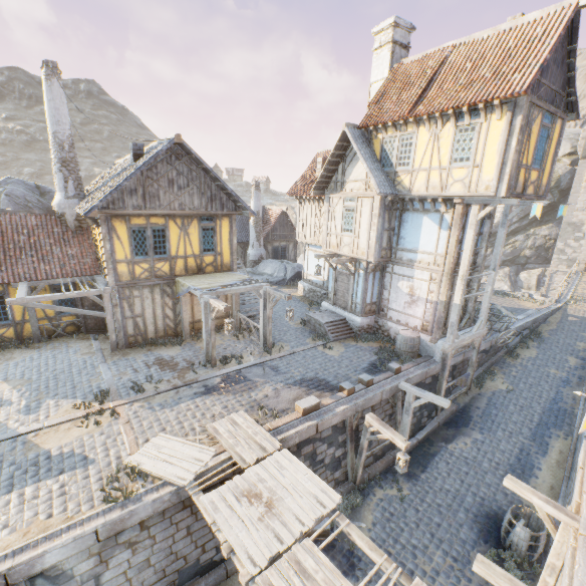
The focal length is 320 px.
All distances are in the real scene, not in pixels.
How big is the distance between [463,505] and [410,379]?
4449 millimetres

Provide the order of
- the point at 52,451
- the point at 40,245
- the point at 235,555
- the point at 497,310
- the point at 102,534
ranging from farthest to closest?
the point at 497,310 → the point at 40,245 → the point at 52,451 → the point at 102,534 → the point at 235,555

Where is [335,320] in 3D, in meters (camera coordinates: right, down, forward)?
(2.22, 1.47, 16.79)

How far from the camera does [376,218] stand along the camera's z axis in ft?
48.3

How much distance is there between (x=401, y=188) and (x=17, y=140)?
307ft

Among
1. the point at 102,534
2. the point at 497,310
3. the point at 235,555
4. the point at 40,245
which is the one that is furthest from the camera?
the point at 497,310

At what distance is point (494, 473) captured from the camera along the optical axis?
12197mm

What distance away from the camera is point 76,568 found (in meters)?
6.46

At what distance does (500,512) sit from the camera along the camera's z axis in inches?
423

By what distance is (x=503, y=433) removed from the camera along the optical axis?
13821 mm

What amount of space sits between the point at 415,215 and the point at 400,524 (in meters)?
11.9

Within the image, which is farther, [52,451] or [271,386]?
[271,386]

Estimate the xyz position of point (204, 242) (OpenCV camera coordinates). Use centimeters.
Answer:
(-425, -239, 1534)

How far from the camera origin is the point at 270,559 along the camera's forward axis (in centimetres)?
577

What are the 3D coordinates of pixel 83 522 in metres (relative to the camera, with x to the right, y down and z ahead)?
(-4.38, 4.80, 6.50)

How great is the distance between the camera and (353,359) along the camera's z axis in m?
14.1

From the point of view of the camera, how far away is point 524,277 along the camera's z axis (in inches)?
1612

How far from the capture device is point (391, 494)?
1129cm

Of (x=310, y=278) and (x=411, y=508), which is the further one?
(x=310, y=278)

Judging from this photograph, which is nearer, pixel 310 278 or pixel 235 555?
pixel 235 555

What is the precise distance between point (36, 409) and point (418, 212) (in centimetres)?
1606

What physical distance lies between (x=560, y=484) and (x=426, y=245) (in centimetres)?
1017

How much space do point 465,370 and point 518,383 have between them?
2.91 metres
